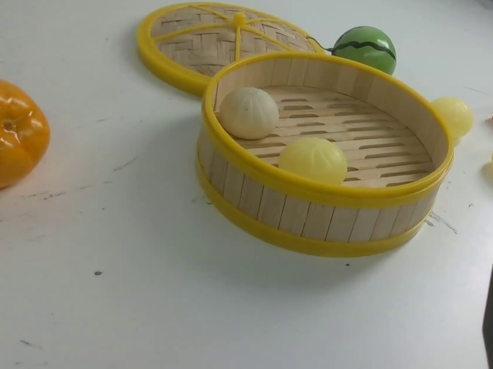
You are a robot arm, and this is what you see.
### Is the steamer basket @ x=346, y=104 too wide to fit between gripper fingers that open to 50 centimetres? Yes or no?
No

### Determine if the steamer basket @ x=346, y=104 sits right or left of the woven lid @ x=195, y=36 in the picture.
right

### Toward the steamer basket @ x=346, y=104, does the woven lid @ x=195, y=36 need to move up or down in the image?
down

